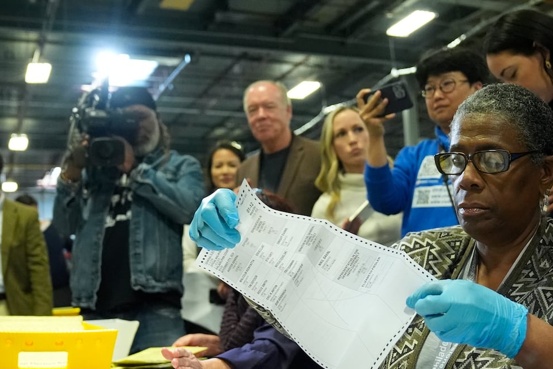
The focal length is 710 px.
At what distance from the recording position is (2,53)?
29.1ft

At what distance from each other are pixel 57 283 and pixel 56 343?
10.2ft

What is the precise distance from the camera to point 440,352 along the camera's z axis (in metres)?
1.19

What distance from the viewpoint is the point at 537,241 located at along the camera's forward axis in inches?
48.6

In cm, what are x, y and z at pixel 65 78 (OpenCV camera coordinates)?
(-292, -147, 981)

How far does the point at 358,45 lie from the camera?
29.0ft

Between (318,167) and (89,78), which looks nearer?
(318,167)

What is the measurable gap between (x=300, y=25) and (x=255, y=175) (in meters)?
5.94

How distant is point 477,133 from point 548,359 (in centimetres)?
43

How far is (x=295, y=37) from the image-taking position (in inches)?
337

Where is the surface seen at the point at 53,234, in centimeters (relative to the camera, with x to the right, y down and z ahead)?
(-146, 32, 463)

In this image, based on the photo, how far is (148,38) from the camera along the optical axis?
7944 mm

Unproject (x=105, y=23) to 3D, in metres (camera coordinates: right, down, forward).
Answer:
(-1.91, -1.79, 7.91)

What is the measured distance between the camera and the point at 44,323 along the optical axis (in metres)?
1.67

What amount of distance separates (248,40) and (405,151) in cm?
610

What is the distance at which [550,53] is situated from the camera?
1787 millimetres

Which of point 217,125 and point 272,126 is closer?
point 272,126

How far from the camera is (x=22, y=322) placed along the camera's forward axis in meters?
1.70

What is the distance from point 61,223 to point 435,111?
1.42m

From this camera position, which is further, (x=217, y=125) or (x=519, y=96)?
(x=217, y=125)

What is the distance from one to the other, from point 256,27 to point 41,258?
18.4 ft

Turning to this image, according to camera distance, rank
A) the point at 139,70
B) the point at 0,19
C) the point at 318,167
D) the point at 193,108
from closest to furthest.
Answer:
1. the point at 318,167
2. the point at 0,19
3. the point at 139,70
4. the point at 193,108

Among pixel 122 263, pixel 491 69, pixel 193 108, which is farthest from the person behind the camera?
pixel 193 108
